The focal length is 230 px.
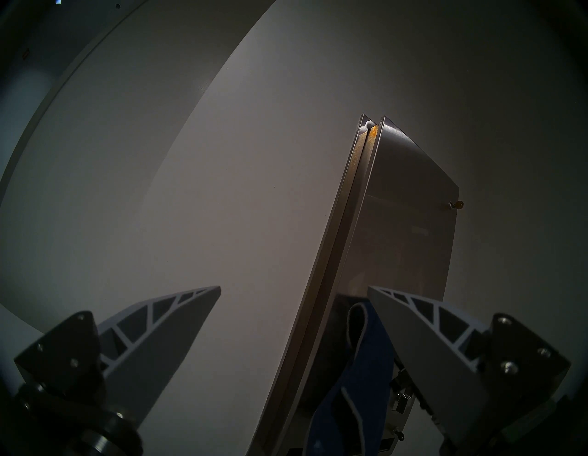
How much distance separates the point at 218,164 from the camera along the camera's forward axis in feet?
1.088

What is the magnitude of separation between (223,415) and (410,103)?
805mm

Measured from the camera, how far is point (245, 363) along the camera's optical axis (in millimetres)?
325

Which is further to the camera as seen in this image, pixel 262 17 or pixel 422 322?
pixel 262 17

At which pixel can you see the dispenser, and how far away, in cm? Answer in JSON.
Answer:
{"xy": [413, 207], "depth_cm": 44.1}

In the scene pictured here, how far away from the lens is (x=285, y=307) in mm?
361

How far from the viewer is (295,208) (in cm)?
38.4

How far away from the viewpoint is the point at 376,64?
1.684 feet

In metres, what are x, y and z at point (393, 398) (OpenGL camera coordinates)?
(0.197, -0.333, -0.387)

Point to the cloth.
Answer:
(359, 382)

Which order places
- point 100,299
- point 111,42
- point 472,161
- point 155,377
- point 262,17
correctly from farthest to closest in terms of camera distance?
point 472,161 → point 111,42 → point 262,17 → point 100,299 → point 155,377

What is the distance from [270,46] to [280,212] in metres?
0.325

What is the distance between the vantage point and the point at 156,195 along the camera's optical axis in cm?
29.4

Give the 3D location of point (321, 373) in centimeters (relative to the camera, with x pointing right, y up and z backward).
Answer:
(4.4, -21.9, -32.3)

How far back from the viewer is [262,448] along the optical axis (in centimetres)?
30.7

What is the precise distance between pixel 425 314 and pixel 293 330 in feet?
1.046

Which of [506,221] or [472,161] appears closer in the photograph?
[506,221]

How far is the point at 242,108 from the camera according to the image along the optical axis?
0.354m

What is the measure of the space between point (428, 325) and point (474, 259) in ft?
2.531
